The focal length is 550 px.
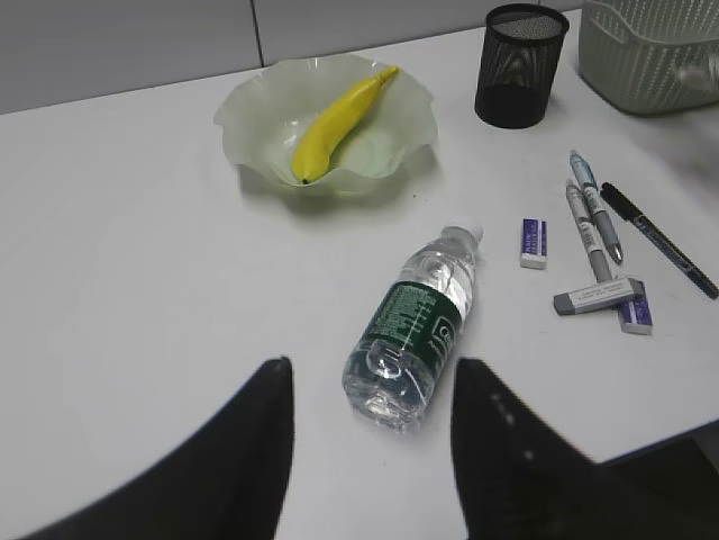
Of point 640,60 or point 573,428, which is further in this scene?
point 640,60

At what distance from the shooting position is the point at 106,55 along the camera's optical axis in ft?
2.07

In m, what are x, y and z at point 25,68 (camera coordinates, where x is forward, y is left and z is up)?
(0.611, 0.367, 0.197)

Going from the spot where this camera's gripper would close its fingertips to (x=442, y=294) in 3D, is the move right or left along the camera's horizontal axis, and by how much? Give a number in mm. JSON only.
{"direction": "right", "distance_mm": 52}

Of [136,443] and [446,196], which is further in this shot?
[446,196]

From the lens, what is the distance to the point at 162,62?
65.6 cm

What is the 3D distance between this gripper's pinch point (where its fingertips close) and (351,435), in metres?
0.27

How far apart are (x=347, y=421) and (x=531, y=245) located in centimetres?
21.8

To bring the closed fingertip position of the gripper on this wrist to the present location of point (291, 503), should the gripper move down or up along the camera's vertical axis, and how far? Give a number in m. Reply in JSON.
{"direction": "down", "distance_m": 0.121}

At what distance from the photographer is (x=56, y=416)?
1.256 feet

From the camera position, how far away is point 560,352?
410mm

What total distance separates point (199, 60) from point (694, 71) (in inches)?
21.48

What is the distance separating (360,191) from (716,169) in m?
0.35

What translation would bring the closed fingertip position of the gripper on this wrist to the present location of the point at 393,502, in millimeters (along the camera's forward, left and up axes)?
(221, -18, -120)

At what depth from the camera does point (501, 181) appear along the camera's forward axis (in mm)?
543

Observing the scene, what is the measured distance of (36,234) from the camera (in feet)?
1.65

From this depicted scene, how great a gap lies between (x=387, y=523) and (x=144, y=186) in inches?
15.21

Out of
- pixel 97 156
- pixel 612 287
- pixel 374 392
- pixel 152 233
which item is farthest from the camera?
pixel 97 156

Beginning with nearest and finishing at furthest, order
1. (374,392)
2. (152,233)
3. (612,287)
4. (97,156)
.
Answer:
(374,392), (612,287), (152,233), (97,156)

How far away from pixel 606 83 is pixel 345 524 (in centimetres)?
53.2

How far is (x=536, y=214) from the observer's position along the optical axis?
0.51m

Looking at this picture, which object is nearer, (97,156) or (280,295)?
(280,295)

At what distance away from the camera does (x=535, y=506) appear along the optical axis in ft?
0.23

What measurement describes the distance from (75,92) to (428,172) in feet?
1.39

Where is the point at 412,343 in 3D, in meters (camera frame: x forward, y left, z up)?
(0.333, -0.032, -0.058)

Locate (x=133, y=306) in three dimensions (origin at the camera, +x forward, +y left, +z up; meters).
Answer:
(0.446, 0.182, -0.047)

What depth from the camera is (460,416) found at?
10.9 centimetres
